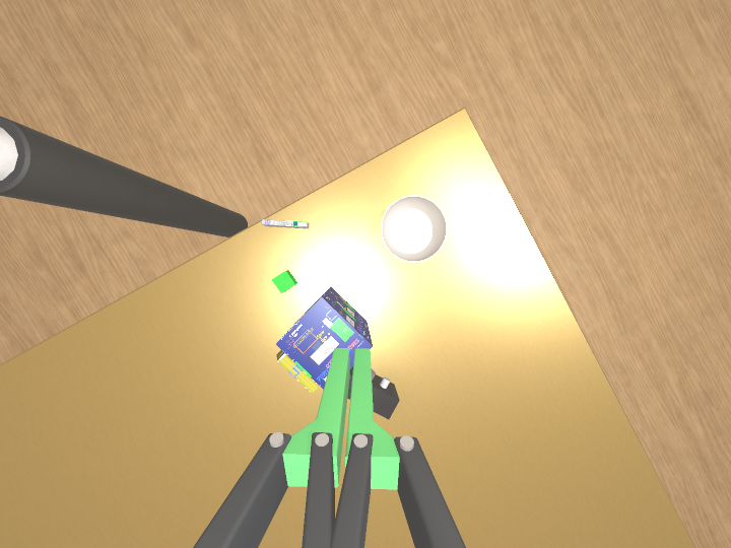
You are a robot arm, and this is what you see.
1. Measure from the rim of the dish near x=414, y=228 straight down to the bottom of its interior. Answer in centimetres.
2.8 cm
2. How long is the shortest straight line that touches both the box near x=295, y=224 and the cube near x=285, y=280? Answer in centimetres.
5.2 cm
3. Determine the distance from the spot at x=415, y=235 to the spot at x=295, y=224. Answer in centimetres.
14.7 cm
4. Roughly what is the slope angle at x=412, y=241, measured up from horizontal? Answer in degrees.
0°
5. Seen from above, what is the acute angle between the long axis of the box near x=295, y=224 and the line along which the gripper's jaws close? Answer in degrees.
2°
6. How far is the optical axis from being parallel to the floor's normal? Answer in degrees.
3°
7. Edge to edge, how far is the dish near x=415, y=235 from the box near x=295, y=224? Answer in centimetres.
8.7 cm
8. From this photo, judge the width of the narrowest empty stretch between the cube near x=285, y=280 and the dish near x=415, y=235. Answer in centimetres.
11.6 cm
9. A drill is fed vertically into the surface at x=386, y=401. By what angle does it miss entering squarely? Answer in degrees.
1°
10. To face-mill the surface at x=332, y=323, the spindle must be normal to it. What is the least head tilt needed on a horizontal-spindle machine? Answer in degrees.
90°
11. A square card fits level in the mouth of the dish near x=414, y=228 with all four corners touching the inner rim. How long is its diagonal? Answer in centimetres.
7.5 cm
